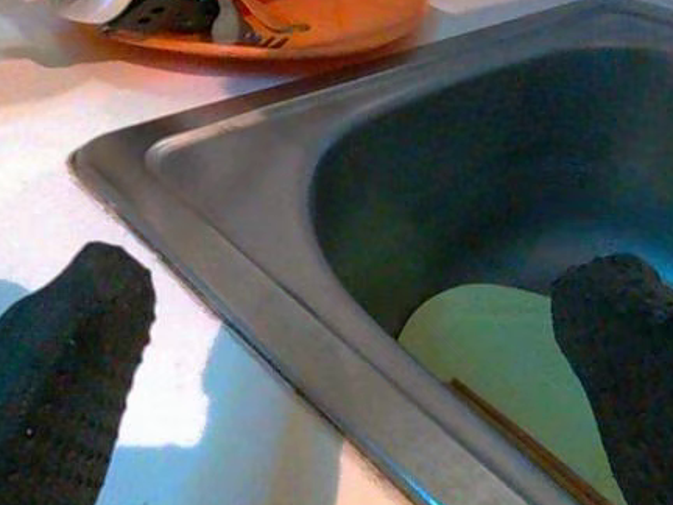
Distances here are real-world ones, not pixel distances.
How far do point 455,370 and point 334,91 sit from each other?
181 millimetres

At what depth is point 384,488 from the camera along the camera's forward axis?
0.137 metres

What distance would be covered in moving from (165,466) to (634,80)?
38.6 cm

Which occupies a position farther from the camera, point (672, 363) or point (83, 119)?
point (83, 119)

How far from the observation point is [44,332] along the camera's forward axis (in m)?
0.071

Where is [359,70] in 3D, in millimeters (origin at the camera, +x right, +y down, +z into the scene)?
(11, -93, 317)

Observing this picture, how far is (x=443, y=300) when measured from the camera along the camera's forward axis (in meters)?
0.413

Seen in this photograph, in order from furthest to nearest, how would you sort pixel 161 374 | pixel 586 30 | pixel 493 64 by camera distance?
1. pixel 586 30
2. pixel 493 64
3. pixel 161 374

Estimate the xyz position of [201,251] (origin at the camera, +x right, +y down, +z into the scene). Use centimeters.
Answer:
(-4.2, -0.1, 19.3)

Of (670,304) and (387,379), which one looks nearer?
(670,304)

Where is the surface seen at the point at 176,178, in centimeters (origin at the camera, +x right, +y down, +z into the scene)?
(-5.8, -2.7, 22.6)

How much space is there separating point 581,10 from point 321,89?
0.793 ft

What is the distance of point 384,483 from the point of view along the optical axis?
0.455 ft

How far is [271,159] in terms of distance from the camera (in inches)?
9.61

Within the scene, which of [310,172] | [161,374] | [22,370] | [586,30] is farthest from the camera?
[586,30]

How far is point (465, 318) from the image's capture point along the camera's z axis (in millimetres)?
406

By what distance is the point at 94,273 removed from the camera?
8.6cm

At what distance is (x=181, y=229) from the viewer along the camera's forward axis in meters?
0.202

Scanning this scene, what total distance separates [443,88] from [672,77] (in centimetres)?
17.4

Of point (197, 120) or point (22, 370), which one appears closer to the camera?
point (22, 370)

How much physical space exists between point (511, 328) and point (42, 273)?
0.983ft

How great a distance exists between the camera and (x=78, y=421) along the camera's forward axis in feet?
0.240

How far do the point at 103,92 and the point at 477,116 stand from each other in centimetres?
20.3
